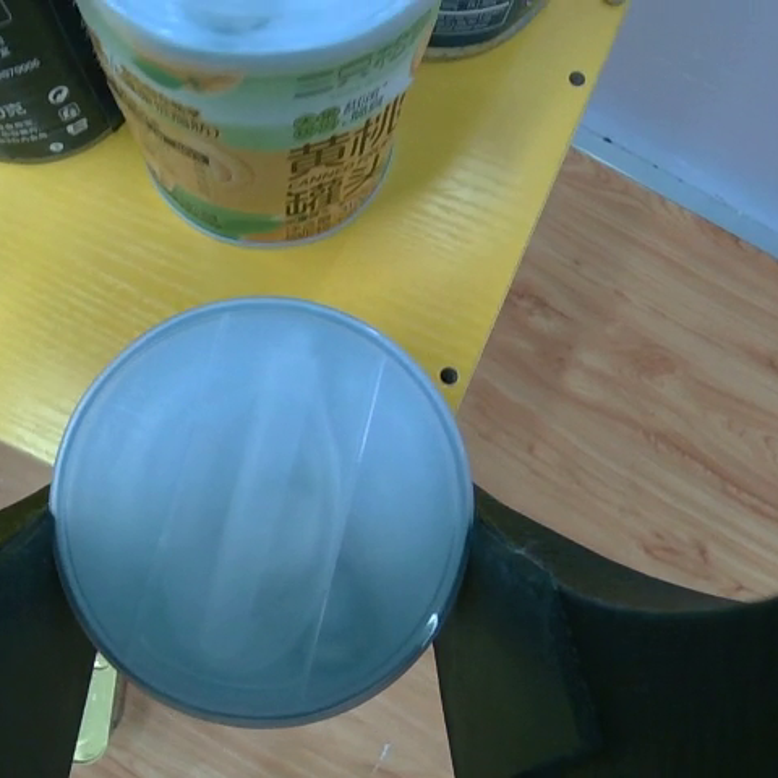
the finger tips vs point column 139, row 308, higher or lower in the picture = lower
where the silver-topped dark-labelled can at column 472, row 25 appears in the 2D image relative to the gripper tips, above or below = above
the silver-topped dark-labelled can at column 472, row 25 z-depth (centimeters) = 17.3
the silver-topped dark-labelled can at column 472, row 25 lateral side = right
